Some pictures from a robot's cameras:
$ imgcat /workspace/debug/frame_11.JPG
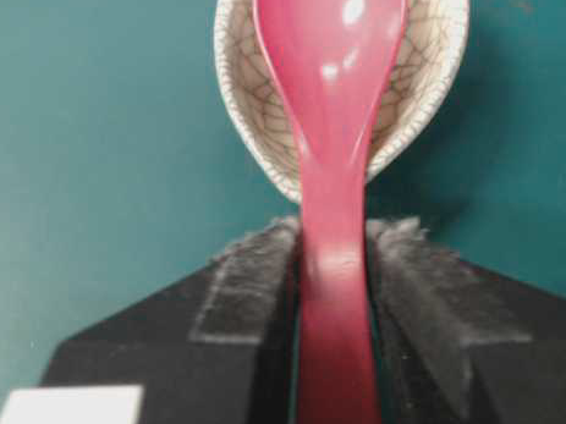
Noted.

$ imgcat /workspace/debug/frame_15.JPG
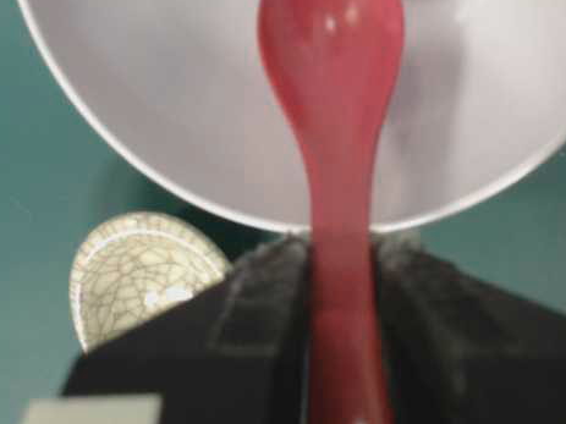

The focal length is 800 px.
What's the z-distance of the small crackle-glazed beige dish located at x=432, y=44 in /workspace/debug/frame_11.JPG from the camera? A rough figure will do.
18 centimetres or so.
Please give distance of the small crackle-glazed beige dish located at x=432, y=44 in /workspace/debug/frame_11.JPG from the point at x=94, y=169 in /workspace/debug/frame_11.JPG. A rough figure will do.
Roughly 9 centimetres in a straight line.
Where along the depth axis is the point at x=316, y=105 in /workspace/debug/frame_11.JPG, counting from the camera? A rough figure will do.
Roughly 18 centimetres.
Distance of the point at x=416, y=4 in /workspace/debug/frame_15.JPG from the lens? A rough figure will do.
I'd estimate 21 centimetres.
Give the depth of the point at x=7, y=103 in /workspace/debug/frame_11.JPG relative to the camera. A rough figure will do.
I'd say 21 centimetres.
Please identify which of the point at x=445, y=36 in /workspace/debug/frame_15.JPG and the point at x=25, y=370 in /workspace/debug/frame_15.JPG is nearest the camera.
The point at x=445, y=36 in /workspace/debug/frame_15.JPG.
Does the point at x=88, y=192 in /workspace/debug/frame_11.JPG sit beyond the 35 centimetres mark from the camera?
no
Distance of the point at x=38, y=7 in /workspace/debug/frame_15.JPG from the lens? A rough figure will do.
Roughly 18 centimetres.
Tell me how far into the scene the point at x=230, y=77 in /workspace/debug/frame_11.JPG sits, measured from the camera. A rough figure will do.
The point at x=230, y=77 in /workspace/debug/frame_11.JPG sits about 18 centimetres away.
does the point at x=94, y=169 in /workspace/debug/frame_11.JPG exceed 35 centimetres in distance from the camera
no
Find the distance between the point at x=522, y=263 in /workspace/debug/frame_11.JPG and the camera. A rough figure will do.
Roughly 19 centimetres from the viewpoint.
